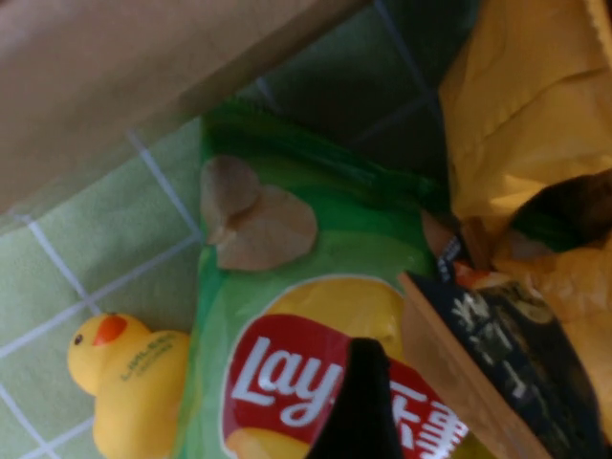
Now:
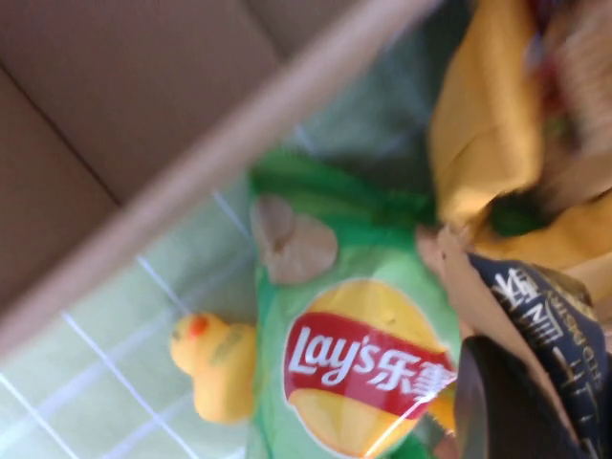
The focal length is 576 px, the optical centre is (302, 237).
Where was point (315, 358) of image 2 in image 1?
[273, 382]
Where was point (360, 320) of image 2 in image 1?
[344, 334]
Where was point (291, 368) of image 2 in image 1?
[235, 395]
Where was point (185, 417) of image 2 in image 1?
[82, 451]
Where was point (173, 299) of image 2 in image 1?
[80, 294]
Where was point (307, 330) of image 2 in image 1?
[265, 341]
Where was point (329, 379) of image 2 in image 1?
[292, 416]
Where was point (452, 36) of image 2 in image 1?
out of view
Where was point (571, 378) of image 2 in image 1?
on the gripper
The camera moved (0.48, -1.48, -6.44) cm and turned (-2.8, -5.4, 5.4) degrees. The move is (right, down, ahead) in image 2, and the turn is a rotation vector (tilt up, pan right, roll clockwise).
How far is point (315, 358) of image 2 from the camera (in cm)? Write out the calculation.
In image 1: (273, 382)
Lens distortion: small
With the camera's turn undone = (273, 382) rotated by (2.8, 5.4, -5.4) degrees = (340, 352)
Disparity in x = 340 − 315 = 25 px
Pixels from centre = 340 − 302 = 38 px
Depth = (focal length × move right − pixels from centre × move ahead) / disparity = (576 × 0.48 − 38 × (-6.44)) / 25 = (276.48 − (-244.72)) / 25 = 521.2 / 25 = 20.8 cm
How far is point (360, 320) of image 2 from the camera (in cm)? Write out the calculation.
In image 1: (344, 334)
Lens distortion: small
With the camera's turn undone = (344, 334) rotated by (2.8, 5.4, -5.4) degrees = (406, 299)
Disparity in x = 406 − 360 = 46 px
Pixels from centre = 406 − 302 = 104 px
Depth = (focal length × move right − pixels from centre × move ahead) / disparity = (576 × 0.48 − 104 × (-6.44)) / 46 = (276.48 − (-669.76)) / 46 = 946.24 / 46 = 20.6 cm
